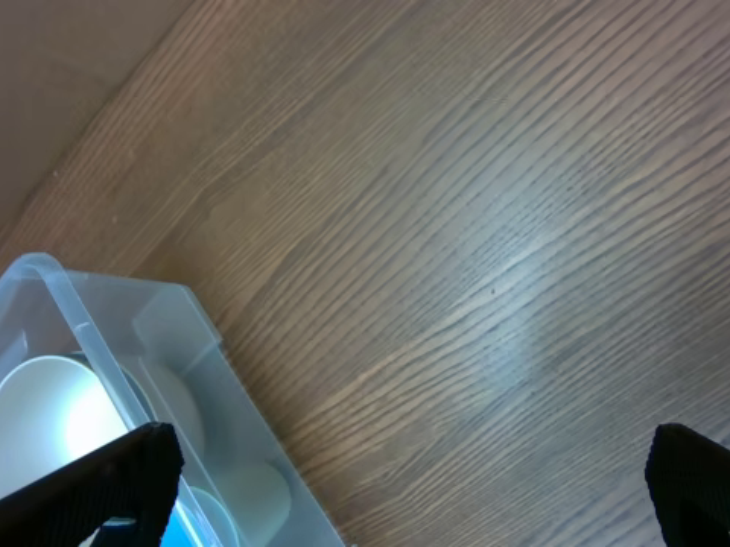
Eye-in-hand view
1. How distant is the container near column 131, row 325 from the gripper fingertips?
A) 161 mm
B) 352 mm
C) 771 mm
B
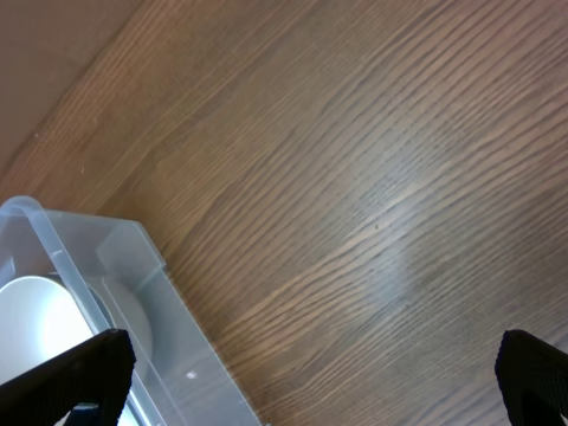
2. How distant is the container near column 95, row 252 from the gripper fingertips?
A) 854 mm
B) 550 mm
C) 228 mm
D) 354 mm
D
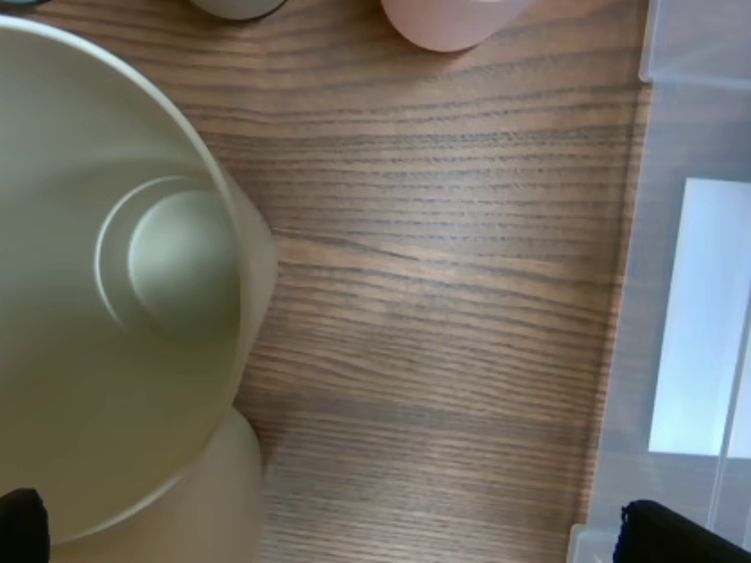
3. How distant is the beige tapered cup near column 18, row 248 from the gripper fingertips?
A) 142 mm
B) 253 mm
A
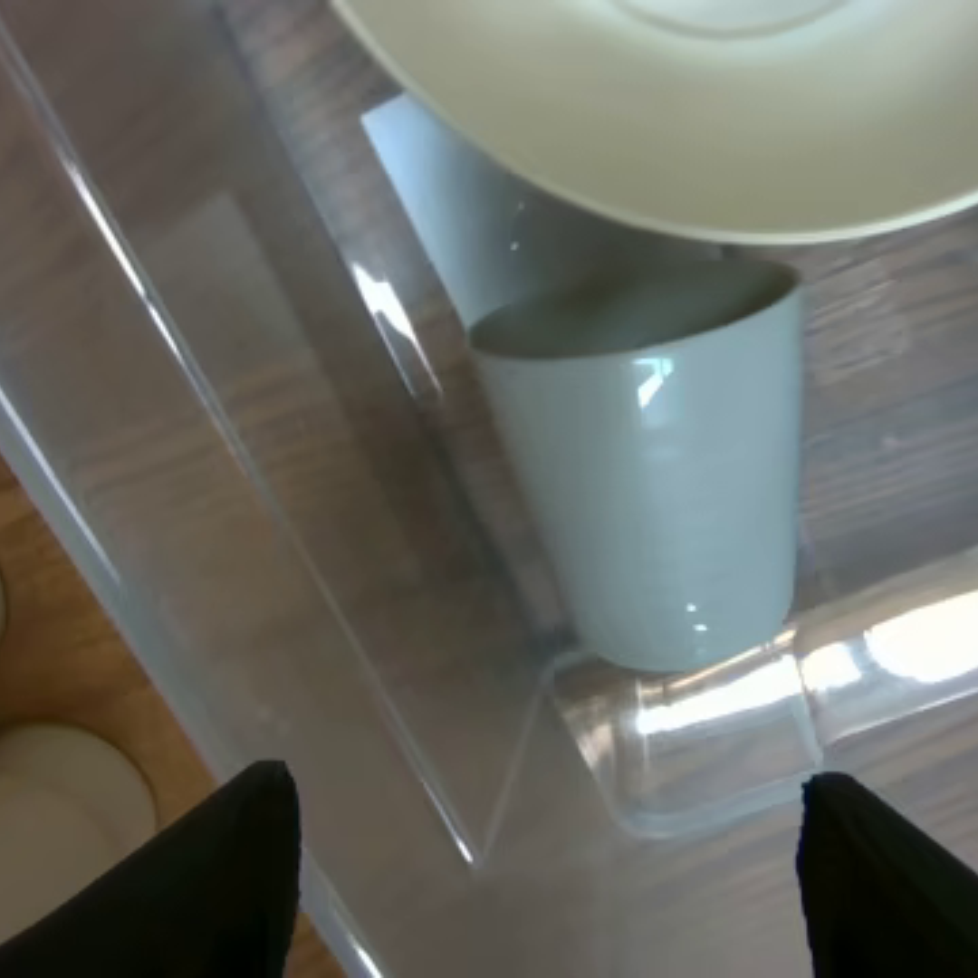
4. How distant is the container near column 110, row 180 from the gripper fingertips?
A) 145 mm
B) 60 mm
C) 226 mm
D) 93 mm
C
